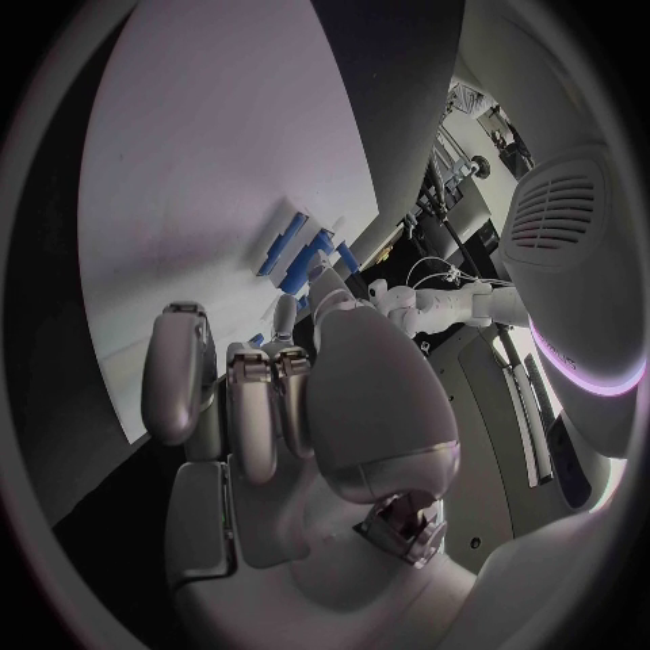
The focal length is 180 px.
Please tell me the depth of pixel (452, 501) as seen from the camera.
Approximately 1039 millimeters.

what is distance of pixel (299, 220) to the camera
Approximately 121 millimeters.

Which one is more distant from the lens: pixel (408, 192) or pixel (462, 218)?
Pixel (462, 218).

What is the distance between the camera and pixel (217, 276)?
Approximately 121 millimeters.

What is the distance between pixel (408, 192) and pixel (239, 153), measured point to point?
Approximately 461 millimeters.

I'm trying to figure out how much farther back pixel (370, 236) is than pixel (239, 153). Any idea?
Approximately 389 millimeters.

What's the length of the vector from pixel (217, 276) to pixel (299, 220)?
Approximately 70 millimeters.

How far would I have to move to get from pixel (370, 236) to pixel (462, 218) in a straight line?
Approximately 1230 millimeters.

